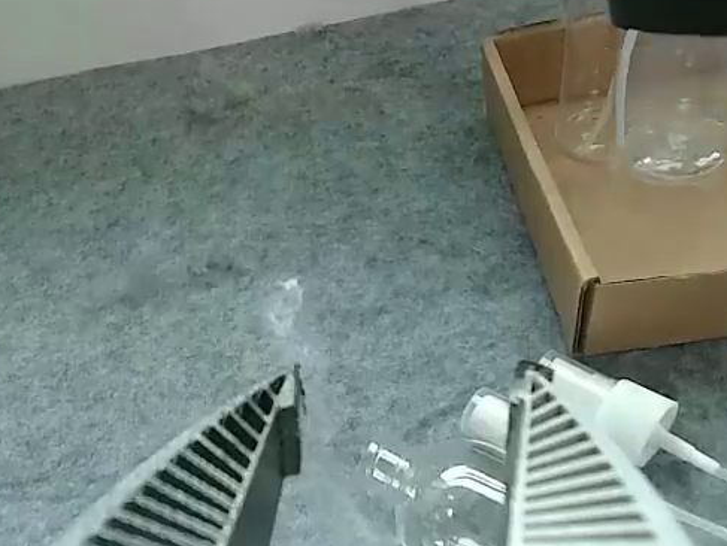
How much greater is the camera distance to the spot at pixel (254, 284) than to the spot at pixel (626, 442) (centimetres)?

8.3 centimeters

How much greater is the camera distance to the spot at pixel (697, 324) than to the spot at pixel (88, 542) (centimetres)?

14.8 centimeters

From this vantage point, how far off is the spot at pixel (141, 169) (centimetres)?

35.8 centimeters

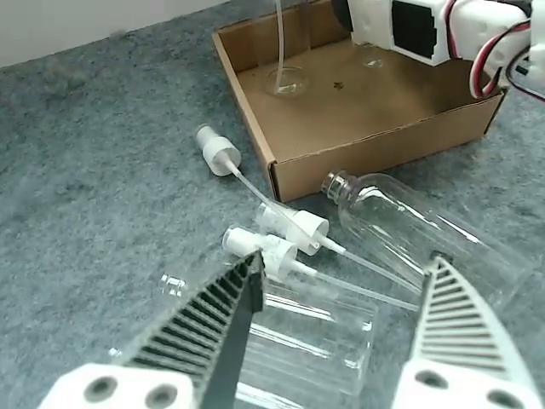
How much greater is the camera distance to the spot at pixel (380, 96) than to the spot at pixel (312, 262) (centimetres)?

6.8 centimeters

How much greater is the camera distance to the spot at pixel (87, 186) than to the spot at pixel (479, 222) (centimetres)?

5.6 centimeters

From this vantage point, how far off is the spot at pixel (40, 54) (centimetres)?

39.3 centimeters

